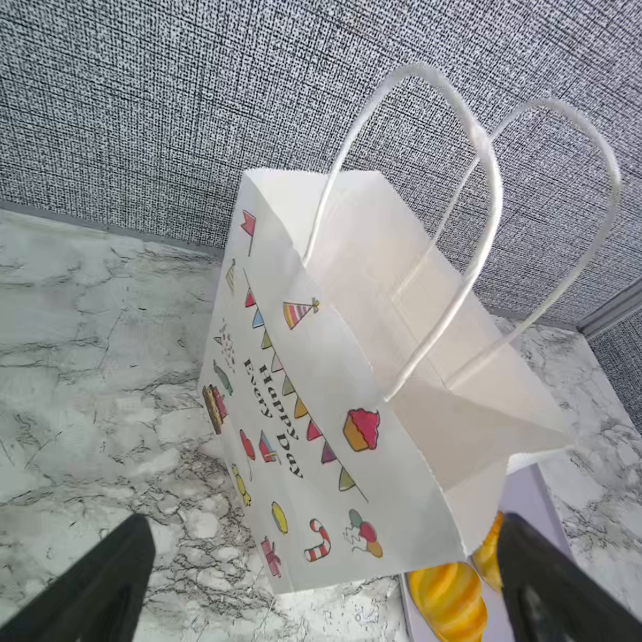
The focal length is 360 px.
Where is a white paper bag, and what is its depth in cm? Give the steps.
Location: (368, 464)
Edge pixels: (287, 171), (440, 563)
Size in pixels = √((440 - 287)² + (563 - 171)²) = 421 px
Real size ≈ 21.1 cm
Distance = focal length · real size / size in pixels = 360 · 21.1 / 421 = 18.0 cm
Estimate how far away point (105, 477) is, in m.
0.33
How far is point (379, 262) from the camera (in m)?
0.28
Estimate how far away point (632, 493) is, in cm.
60.1
